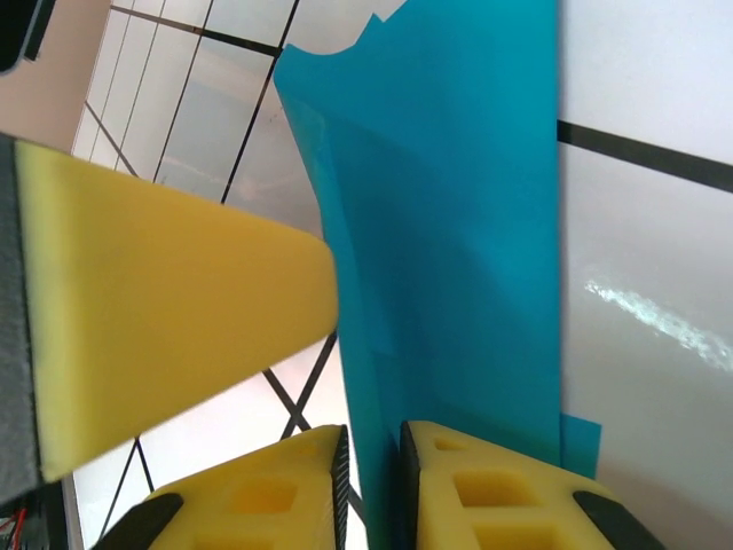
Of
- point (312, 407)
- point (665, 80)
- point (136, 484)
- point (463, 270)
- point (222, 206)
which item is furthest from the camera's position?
point (136, 484)

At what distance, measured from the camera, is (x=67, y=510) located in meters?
0.307

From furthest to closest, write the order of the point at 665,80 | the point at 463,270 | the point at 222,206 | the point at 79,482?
the point at 79,482 → the point at 463,270 → the point at 665,80 → the point at 222,206

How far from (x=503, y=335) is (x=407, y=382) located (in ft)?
0.087

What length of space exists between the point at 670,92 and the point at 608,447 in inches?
2.44

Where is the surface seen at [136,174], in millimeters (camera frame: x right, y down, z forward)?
(-154, -71, 302)

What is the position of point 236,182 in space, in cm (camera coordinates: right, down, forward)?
(-5.5, -4.1, 19.3)

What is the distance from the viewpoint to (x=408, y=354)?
0.107m

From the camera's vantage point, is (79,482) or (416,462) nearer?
(416,462)

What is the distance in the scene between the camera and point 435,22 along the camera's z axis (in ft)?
0.378

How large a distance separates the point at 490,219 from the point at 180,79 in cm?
24.3

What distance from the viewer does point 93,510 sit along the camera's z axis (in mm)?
269

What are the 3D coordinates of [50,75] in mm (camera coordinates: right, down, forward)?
(-337, -219, 480)

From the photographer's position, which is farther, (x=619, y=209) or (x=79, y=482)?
(x=79, y=482)

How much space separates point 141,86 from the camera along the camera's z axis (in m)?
0.329

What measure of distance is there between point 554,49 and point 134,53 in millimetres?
372

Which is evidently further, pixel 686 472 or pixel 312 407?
pixel 312 407

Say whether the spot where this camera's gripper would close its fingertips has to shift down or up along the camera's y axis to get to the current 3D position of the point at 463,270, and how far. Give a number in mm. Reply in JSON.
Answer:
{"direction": "up", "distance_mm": 36}

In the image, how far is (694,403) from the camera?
69mm

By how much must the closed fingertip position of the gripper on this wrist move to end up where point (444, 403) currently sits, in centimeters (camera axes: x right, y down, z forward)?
(1.5, -0.8, 0.5)

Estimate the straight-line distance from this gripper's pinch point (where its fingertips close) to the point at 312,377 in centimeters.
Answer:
4.8

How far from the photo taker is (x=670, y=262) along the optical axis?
0.242ft

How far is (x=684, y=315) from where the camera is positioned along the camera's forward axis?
2.81 inches

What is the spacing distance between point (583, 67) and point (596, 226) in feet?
0.108

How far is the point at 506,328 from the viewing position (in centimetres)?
9.0

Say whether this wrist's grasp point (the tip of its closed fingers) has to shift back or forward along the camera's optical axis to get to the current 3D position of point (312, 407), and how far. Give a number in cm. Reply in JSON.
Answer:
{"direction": "forward", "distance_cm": 4.2}

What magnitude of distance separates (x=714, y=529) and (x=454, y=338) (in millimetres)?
51
